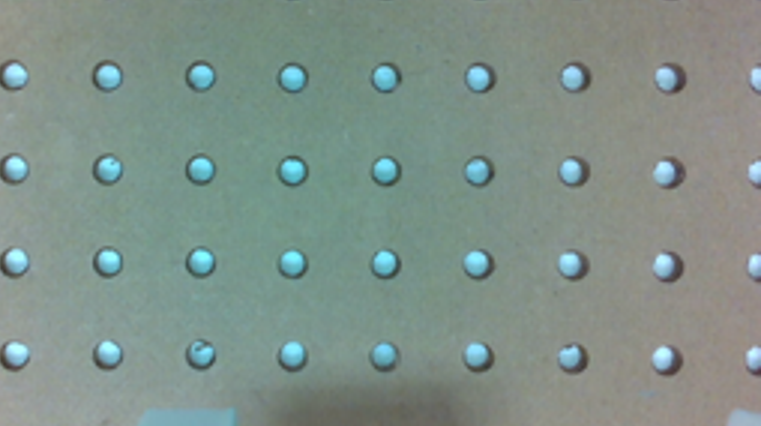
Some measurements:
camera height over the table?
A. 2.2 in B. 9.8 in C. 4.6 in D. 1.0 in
B.
